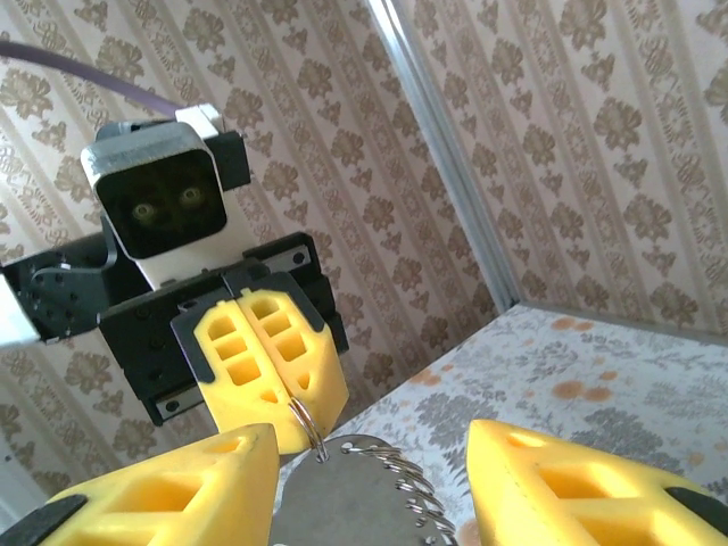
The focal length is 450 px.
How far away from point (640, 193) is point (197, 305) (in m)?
0.613

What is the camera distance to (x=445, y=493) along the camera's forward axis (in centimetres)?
53.5

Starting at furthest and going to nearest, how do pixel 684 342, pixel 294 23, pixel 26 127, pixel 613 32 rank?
1. pixel 294 23
2. pixel 26 127
3. pixel 684 342
4. pixel 613 32

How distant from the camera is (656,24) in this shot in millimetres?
479

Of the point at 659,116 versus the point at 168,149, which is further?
the point at 659,116

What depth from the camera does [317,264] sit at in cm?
23.2

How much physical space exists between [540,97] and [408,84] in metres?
0.288

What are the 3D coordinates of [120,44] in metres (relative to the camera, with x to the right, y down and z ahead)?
(-0.390, -0.359, 0.692)

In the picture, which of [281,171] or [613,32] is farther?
[281,171]

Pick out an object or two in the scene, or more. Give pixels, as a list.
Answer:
- keyring (347, 501)

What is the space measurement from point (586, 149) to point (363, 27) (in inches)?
18.65

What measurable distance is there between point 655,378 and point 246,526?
0.617 meters

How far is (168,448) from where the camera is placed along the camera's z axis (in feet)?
2.466

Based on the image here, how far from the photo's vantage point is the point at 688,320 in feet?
2.054

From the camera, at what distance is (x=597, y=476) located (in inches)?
2.75

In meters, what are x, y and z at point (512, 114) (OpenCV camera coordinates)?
(0.236, -0.257, 0.719)

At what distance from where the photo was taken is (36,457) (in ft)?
2.245

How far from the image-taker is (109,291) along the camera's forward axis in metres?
0.257
